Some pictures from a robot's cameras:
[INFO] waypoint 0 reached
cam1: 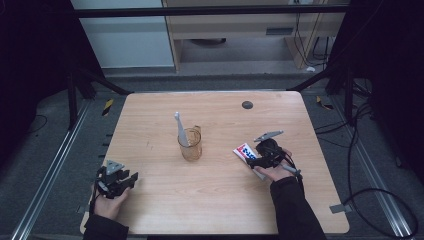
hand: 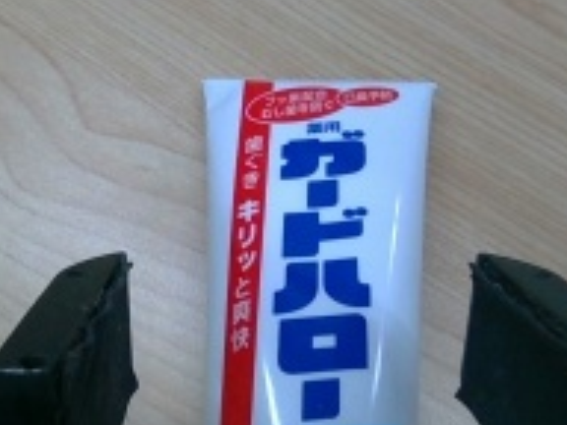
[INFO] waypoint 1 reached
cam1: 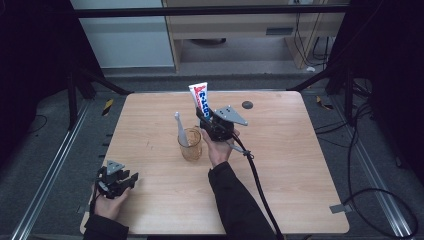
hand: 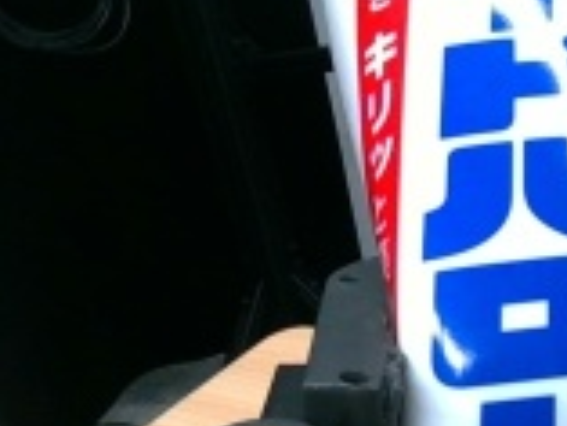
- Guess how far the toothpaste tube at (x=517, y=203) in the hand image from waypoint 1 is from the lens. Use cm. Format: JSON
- {"answer_cm": 8.3}
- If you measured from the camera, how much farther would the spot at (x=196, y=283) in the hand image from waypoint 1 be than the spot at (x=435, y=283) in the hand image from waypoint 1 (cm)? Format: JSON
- {"answer_cm": 156.7}
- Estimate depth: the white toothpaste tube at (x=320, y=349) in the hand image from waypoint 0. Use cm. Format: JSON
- {"answer_cm": 12.4}
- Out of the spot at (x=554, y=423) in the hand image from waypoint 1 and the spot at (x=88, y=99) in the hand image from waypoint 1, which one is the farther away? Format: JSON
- {"answer": "spot at (x=88, y=99) in the hand image from waypoint 1"}
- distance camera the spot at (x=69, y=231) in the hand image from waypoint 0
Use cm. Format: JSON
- {"answer_cm": 16.6}
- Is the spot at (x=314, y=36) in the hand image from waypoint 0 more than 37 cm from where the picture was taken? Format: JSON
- {"answer": false}
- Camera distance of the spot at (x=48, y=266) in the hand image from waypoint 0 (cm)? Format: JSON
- {"answer_cm": 16.1}
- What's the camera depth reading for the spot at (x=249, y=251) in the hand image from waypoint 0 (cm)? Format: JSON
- {"answer_cm": 13.7}
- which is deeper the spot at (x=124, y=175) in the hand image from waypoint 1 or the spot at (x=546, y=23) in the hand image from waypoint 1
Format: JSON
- {"answer": "spot at (x=124, y=175) in the hand image from waypoint 1"}
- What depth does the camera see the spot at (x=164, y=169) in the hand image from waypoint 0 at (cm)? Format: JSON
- {"answer_cm": 17.4}
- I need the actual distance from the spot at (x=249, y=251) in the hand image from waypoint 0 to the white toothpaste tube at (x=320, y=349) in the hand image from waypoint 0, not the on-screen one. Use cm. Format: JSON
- {"answer_cm": 2.7}
